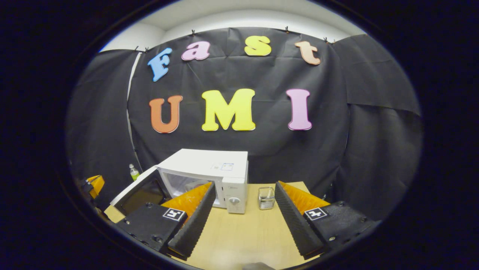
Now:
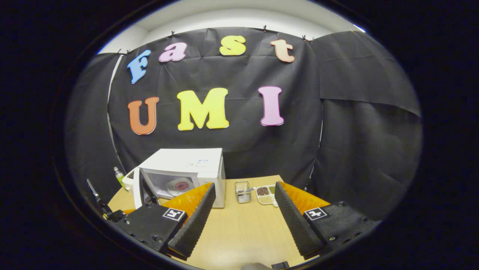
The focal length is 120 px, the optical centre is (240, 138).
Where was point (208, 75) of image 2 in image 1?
[234, 76]
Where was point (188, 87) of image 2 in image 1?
[214, 87]
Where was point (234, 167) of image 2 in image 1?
[259, 171]
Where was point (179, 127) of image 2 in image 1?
[203, 127]
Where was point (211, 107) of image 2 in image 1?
[237, 108]
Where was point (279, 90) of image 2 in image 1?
[307, 93]
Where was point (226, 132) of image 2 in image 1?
[252, 134]
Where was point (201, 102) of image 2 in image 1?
[227, 102]
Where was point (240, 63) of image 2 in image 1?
[267, 64]
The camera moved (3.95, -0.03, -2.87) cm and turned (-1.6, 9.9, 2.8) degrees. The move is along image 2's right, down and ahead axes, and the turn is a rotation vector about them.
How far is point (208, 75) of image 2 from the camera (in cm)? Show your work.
In image 1: (234, 76)
Lens distortion: too large to triangulate
Estimated depth ~ 69.9 cm
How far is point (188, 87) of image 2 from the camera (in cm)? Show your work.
In image 1: (214, 87)
Lens distortion: too large to triangulate
Estimated depth ~ 70.8 cm
